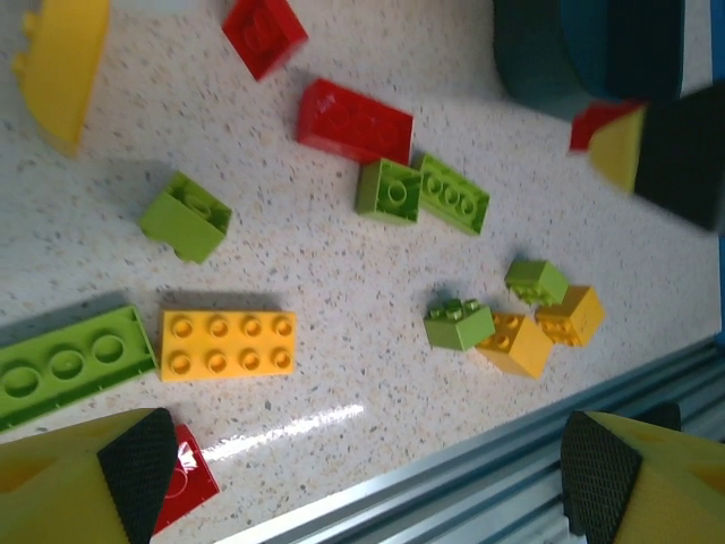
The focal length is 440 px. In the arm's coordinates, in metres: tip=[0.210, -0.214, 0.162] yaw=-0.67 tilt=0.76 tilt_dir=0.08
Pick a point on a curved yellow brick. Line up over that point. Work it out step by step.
Curved yellow brick: pixel (66, 34)
Going straight down, the gripper lands at: (208, 350)
Offset right in the image ≈ -0.057 m
Offset up in the image ≈ 0.125 m
Image right, in the arm's axes = (cos(yaw), sin(yaw)) = (cos(-0.67), sin(-0.67)) = (0.784, -0.621)
Image up, in the arm's axes = (-sin(yaw), cos(yaw)) = (0.621, 0.784)
Move = offset right × image right + offset up × image up = -0.057 × (0.784, -0.621) + 0.125 × (0.621, 0.784) = (0.033, 0.133) m
Goal = tip + move = (0.210, -0.214) + (0.033, 0.133) = (0.243, -0.081) m
Distance to move = √(0.033² + 0.133²) = 0.137 m
Lined up before moving (within 0.02 m)? 0.137 ≥ 0.02, so no
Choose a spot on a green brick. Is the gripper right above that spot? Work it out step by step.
Green brick: pixel (59, 367)
Going straight down, the gripper lands at: (208, 350)
Offset right in the image ≈ -0.058 m
Offset up in the image ≈ -0.004 m
Image right, in the arm's axes = (cos(yaw), sin(yaw)) = (cos(-0.67), sin(-0.67)) = (0.784, -0.621)
Image up, in the arm's axes = (-sin(yaw), cos(yaw)) = (0.621, 0.784)
Move = offset right × image right + offset up × image up = -0.058 × (0.784, -0.621) + (-0.004) × (0.621, 0.784) = (-0.048, 0.033) m
Goal = tip + move = (0.210, -0.214) + (-0.048, 0.033) = (0.162, -0.181) m
Distance to move = √((-0.048)² + 0.033²) = 0.058 m
Lined up (within 0.02 m)? 0.058 ≥ 0.02, so no
